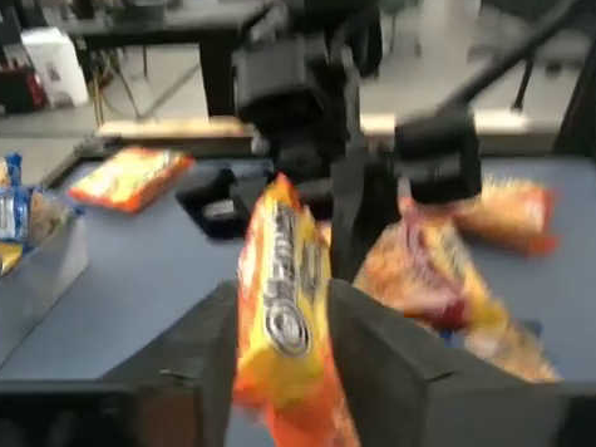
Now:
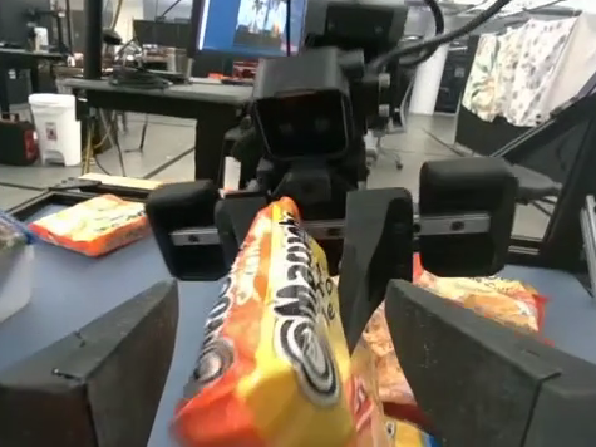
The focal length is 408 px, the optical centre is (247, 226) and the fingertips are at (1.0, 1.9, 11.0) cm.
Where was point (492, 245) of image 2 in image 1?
[467, 184]
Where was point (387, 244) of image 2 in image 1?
[371, 199]
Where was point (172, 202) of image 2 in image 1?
[195, 193]
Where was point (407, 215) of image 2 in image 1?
[384, 175]
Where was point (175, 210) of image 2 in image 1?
[198, 197]
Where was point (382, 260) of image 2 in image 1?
[370, 210]
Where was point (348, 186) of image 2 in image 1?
[336, 148]
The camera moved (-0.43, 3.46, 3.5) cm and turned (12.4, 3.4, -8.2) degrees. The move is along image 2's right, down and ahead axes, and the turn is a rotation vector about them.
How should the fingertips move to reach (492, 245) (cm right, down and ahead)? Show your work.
Same point in image 1: (467, 184)
Lens distortion: small
Corrected for the turn = (467, 184) rotated by (-12.4, -3.4, 8.2) degrees = (436, 302)
Disparity in y = 302 − 245 = 57 px
Pixels from centre = 302 − 226 = 76 px
Depth = (focal length × move down − pixels from centre × move ahead) ÷ disparity = (408 × 3.46 − 76 × 3.5) ÷ 57 = (1411.68 − 266) ÷ 57 = 1145.68 ÷ 57 = 20.1 cm
Right of the camera ≈ 12.3 cm
Down from the camera ≈ 1.0 cm
Offset = (right, down, depth) − fingertips = (12.3, 1.0, 20.1) − (1.0, 1.9, 11.0) = (11.3, -0.9, 9.1) cm
If I closed now, would that point be between the fingertips? no
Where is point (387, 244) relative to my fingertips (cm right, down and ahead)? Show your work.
Same point in image 1: (371, 199)
Lens distortion: small
Corrected for the turn = (371, 199) rotated by (-12.4, -3.4, 8.2) degrees = (343, 304)
Disparity in y = 304 − 244 = 60 px
Pixels from centre = 304 − 226 = 78 px
Depth = (focal length × move down − pixels from centre × move ahead) ÷ disparity = (408 × 3.46 − 78 × 3.5) ÷ 60 = (1411.68 − 273) ÷ 60 = 1138.68 ÷ 60 = 19.0 cm
Right of the camera = (x − centre x) × depth ÷ focal length = (387 − 247) × 19.0 ÷ 408 = 6.5 cm
Down from the camera = (y − centre y) × depth ÷ focal length = (244 − 226) × 19.0 ÷ 408 = 0.8 cm
Offset = (right, down, depth) − fingertips = (6.5, 0.8, 19.0) − (1.0, 1.9, 11.0) = (5.5, -1.1, 8.0) cm
If I closed now, would that point be between the fingertips? no
